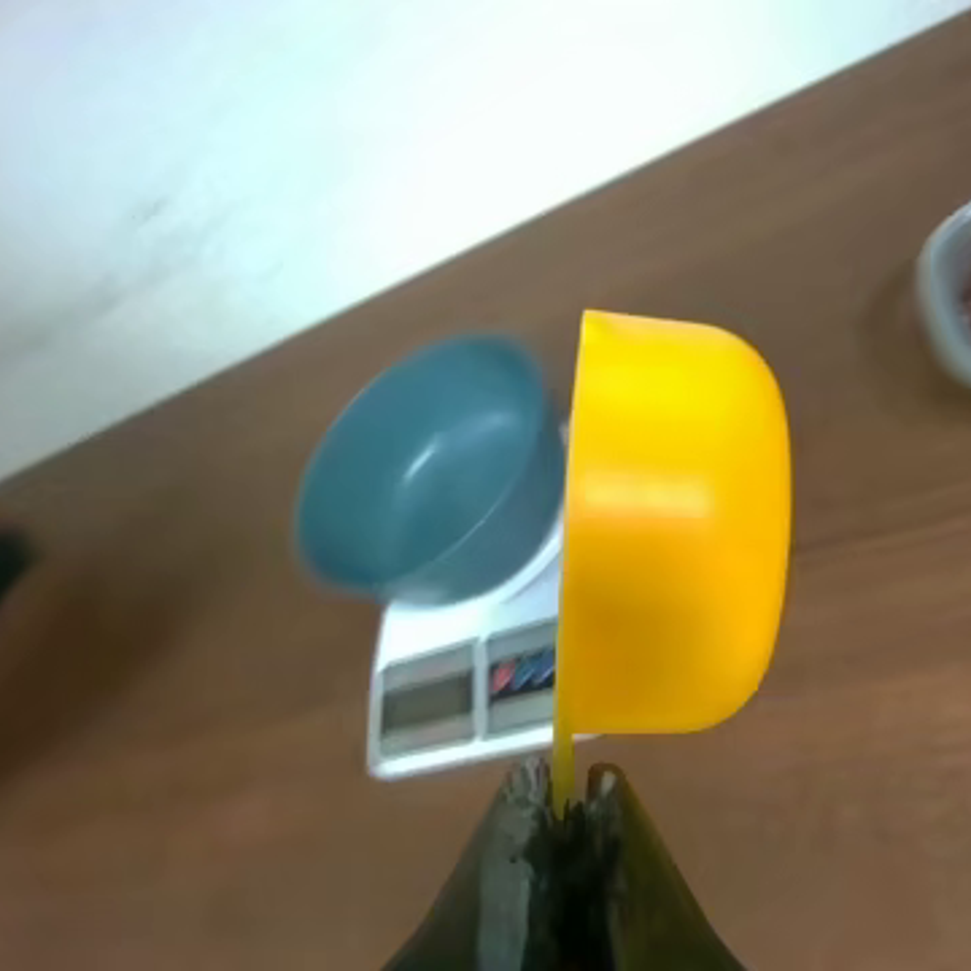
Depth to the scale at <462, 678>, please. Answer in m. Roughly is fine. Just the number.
0.48
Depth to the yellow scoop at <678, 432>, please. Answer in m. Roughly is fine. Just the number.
0.10
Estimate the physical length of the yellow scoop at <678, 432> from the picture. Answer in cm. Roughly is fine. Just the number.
5
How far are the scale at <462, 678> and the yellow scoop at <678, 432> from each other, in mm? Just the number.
407
